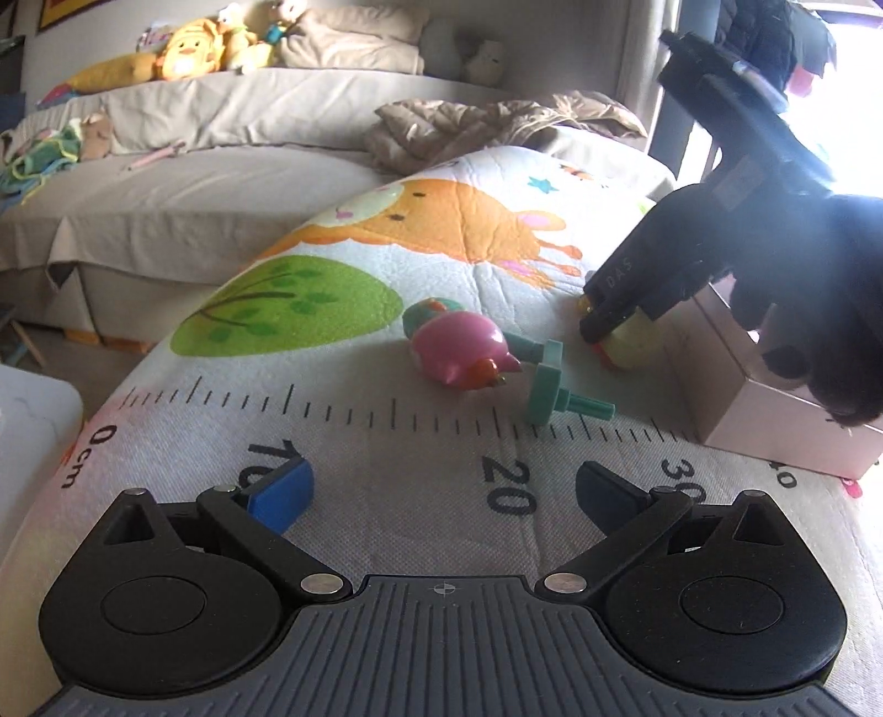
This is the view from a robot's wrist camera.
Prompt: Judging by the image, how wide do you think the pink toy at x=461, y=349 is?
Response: 1.9 in

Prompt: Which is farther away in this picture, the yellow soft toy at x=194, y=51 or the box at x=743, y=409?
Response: The yellow soft toy

